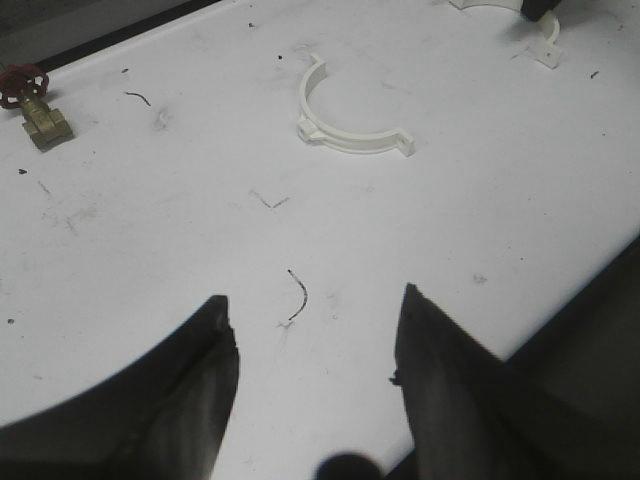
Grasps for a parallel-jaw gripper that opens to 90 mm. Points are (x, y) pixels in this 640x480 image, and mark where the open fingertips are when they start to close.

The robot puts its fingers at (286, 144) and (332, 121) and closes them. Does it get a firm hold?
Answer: Yes

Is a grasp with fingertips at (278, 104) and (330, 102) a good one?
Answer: Yes

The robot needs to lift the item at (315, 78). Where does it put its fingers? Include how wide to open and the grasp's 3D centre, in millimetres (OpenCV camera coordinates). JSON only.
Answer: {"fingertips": [[331, 122], [339, 161]], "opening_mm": 50, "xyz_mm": [14, -72, 458]}

